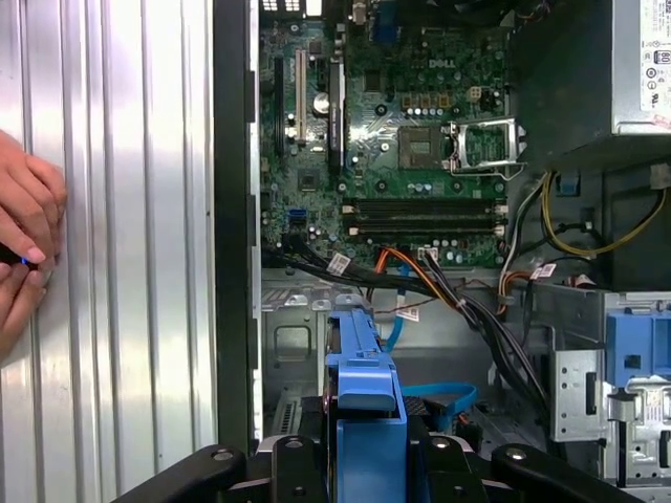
The green motherboard located at column 398, row 126 and the point at column 50, row 188 sit about thirty-four centimetres from each other.
The point at column 558, row 188 and the point at column 234, row 146 sit about thirty-four centimetres from each other.
The point at column 246, row 58 and the point at column 513, row 232 sit about thirty centimetres from each other.
